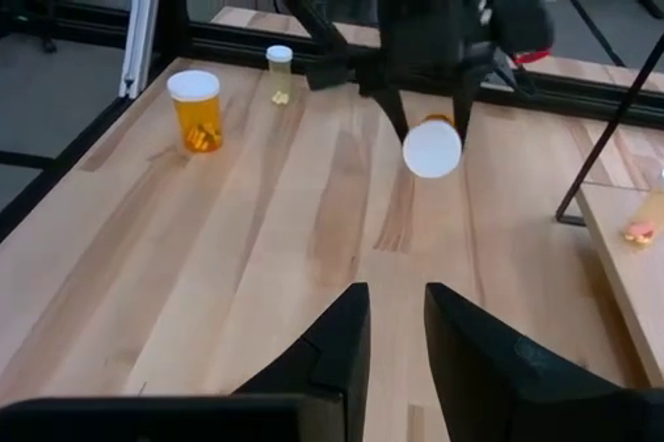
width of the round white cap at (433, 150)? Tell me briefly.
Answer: It's about 0.045 metres across.
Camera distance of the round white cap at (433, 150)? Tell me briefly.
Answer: The round white cap at (433, 150) sits about 0.333 metres away.
